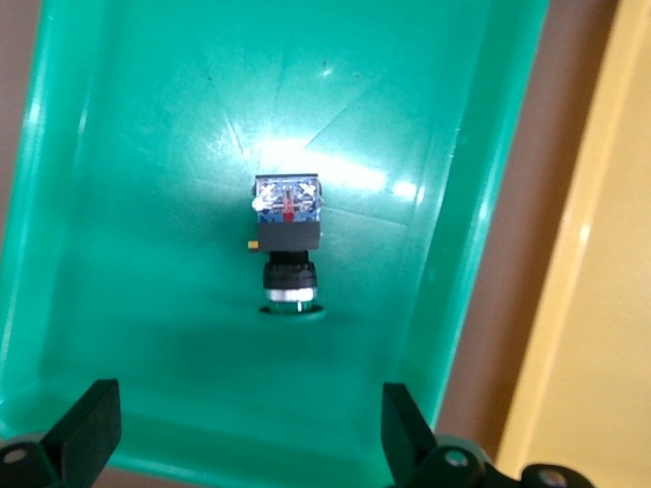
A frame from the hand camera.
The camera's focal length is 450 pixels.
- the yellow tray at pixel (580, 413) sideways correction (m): 0.192 to the right
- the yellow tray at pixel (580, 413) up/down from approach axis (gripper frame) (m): 0.063 down
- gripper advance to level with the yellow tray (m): 0.098
